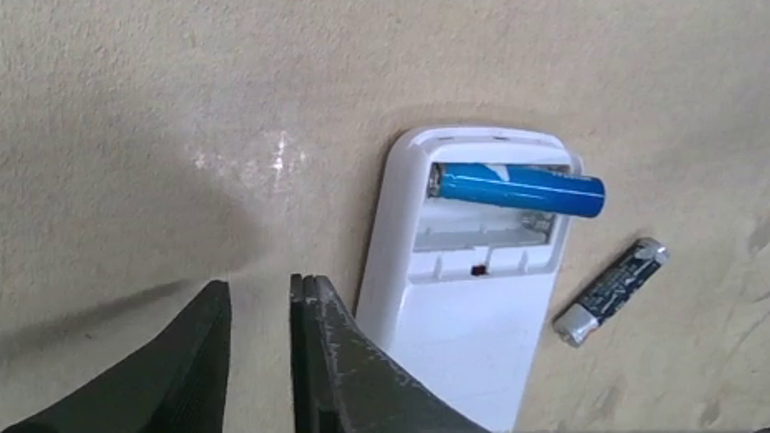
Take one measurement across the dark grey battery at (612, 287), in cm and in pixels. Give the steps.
Actual span ≈ 4.3 cm
Edge pixels: (562, 338), (658, 242)
Span in the image = sqrt((658 - 562)^2 + (338 - 242)^2) = 136 px
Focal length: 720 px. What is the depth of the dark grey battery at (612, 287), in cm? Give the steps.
Depth = focal length * actual span / span in the image = 720 * 4.3 / 136 = 22.8 cm
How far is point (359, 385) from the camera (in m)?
0.09
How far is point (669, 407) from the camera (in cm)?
27.2
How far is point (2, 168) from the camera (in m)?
0.13
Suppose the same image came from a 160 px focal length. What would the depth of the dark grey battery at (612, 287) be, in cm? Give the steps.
Depth = focal length * actual span / span in the image = 160 * 4.3 / 136 = 5.1 cm
